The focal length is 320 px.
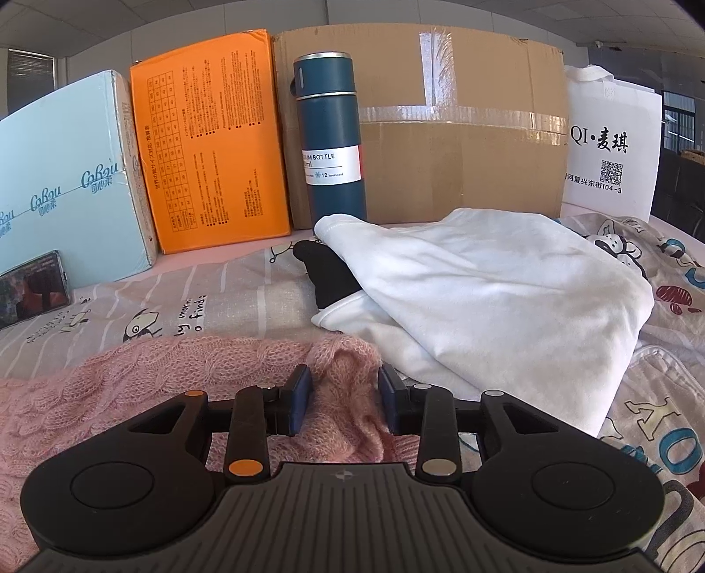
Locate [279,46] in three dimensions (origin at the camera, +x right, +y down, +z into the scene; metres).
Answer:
(-0.078, -0.310, 0.323)

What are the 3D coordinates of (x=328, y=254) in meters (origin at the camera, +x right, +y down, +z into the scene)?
(-0.009, -0.029, 0.247)

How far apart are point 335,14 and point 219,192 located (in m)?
4.012

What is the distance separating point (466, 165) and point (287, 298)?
0.317m

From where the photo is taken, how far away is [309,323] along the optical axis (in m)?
0.236

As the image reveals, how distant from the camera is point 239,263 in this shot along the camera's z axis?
1.071 feet

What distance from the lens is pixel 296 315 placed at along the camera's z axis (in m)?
0.238

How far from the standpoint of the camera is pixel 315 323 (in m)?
0.229

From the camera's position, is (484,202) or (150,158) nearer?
(150,158)

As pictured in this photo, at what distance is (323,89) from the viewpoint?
28.7 cm

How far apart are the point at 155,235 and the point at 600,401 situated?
0.523 meters

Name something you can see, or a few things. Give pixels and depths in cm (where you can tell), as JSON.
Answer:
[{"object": "white bag", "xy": [613, 146]}, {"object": "folded white garment", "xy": [494, 291], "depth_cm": 21.3}, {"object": "orange box", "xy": [212, 141], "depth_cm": 36.8}, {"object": "cardboard box", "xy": [458, 124], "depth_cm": 37.2}, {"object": "blue bottle", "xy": [331, 137], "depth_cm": 31.3}]

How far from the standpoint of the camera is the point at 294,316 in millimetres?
237

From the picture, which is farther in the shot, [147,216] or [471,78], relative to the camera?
[147,216]

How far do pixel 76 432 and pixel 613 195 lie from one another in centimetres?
74.7

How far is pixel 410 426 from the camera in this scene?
9.3cm

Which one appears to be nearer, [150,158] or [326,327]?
[326,327]

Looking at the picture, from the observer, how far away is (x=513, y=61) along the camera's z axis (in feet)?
1.051
